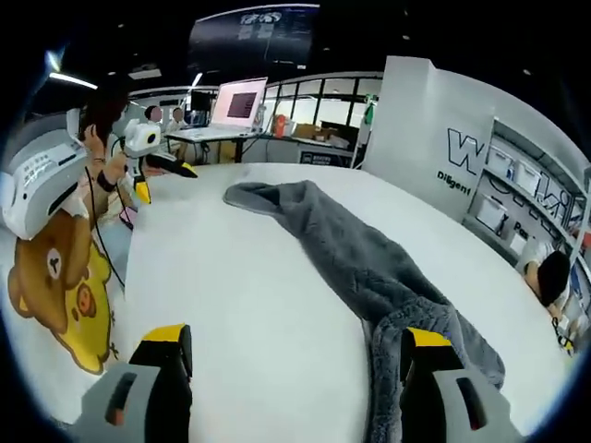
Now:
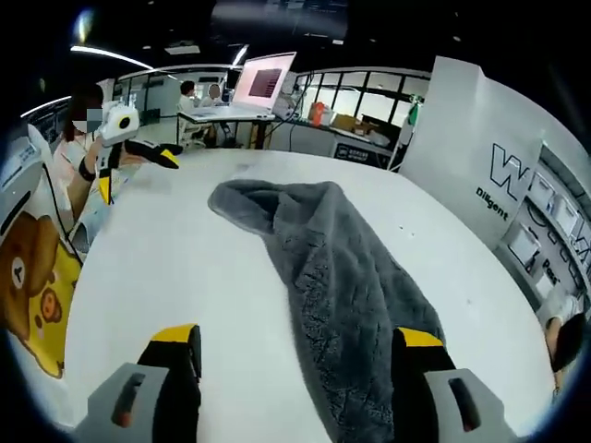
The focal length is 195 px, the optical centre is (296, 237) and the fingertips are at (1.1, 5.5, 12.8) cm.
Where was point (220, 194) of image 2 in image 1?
[234, 193]
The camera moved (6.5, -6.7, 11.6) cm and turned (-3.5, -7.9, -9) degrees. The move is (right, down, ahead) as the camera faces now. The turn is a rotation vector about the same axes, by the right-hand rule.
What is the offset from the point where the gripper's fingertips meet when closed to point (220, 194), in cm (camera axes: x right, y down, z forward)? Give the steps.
Same point in image 1: (234, 193)
Lens distortion: small
With the camera's turn undone = (234, 193) rotated by (3.5, 7.9, 9) degrees = (270, 175)
Shift in x = 270 - 220 = 50 px
Pixels from centre = 270 - 296 = -26 px
Depth = (focal length * move right - pixels from centre * move ahead) / shift = (195 * 6.5 - (-26) * 11.6) / 50 = (1267.5 - (-301.6)) / 50 = 1569.1 / 50 = 31.4 cm
Right of the camera ≈ -13.3 cm
Down from the camera ≈ -7.5 cm
Offset = (right, down, depth) - fingertips = (-13.3, -7.5, 31.4) - (1.1, 5.5, 12.8) = (-14.4, -13.0, 18.6) cm
Would closing now pinch that exact spot? no
